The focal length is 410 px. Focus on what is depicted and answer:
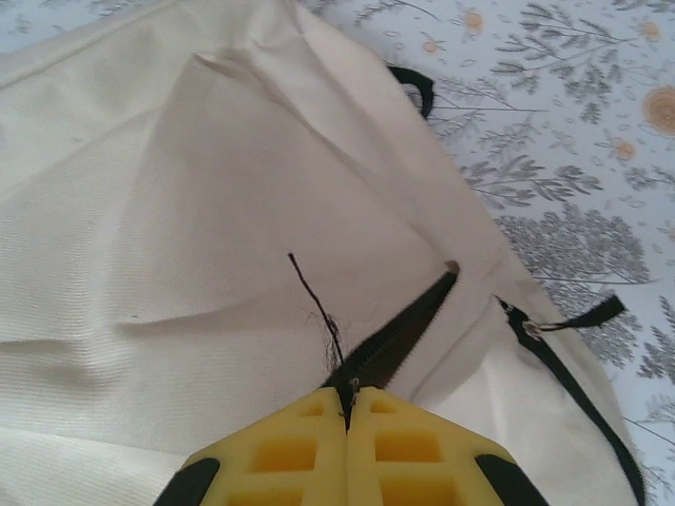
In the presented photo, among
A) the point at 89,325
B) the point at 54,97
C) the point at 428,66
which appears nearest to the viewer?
the point at 89,325

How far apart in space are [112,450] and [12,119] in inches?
6.54

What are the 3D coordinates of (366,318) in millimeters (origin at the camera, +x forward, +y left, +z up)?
(196, -12, -31)

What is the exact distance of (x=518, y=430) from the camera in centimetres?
18.7

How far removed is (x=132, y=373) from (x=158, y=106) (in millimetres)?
139

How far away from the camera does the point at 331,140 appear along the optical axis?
9.05 inches

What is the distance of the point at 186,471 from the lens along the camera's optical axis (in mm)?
61

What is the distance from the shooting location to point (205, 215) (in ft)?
0.666

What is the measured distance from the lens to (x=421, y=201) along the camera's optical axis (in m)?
0.212

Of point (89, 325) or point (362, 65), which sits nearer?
point (89, 325)

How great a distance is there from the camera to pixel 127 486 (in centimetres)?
16.9

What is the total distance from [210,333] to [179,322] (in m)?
0.014

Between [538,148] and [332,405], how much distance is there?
0.856 ft

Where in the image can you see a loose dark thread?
(311, 296)

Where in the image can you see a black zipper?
[406,328]

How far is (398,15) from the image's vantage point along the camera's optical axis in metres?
0.297

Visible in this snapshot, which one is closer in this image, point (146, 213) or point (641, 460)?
point (146, 213)

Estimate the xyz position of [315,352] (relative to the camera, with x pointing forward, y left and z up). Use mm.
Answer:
(191, 11, -46)

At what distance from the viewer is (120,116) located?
218 mm
